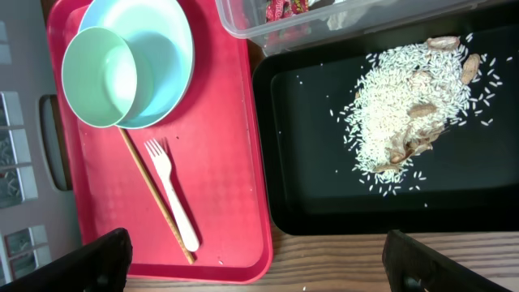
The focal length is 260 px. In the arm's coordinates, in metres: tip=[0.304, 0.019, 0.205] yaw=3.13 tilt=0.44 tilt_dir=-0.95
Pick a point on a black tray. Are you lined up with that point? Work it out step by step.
Black tray: at (321, 203)
Spot straight below the gripper: (307, 162)
Gap right in the image: about 0.016 m
Gap up in the image: about -0.046 m
Image right, in the arm's axes = (cos(yaw), sin(yaw)) = (cos(3.13), sin(3.13)) = (-1.000, 0.012)
Image up, in the arm's axes = (-sin(yaw), cos(yaw)) = (-0.012, -1.000)
Move = gap right * image right + gap up * image up = 0.016 * (-1.000, 0.012) + (-0.046) * (-0.012, -1.000) = (-0.015, 0.046) m
New position = tip + move = (0.304, 0.019) + (-0.015, 0.046) = (0.289, 0.065) m
Length of the move = sqrt((-0.015)^2 + 0.046^2) = 0.048 m
Lined up (within 0.02 m)? 0.048 >= 0.02, so no
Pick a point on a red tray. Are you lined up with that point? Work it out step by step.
Red tray: at (208, 130)
Spot straight below the gripper: (307, 162)
Gap right in the image: about -0.124 m
Gap up in the image: about 0.036 m
Image right, in the arm's axes = (cos(yaw), sin(yaw)) = (cos(3.13), sin(3.13)) = (-1.000, 0.012)
Image up, in the arm's axes = (-sin(yaw), cos(yaw)) = (-0.012, -1.000)
Move = gap right * image right + gap up * image up = -0.124 * (-1.000, 0.012) + 0.036 * (-0.012, -1.000) = (0.124, -0.037) m
New position = tip + move = (0.304, 0.019) + (0.124, -0.037) = (0.428, -0.018) m
Length of the move = sqrt(0.124^2 + (-0.037)^2) = 0.129 m
Lined up (within 0.02 m)? 0.129 >= 0.02, so no
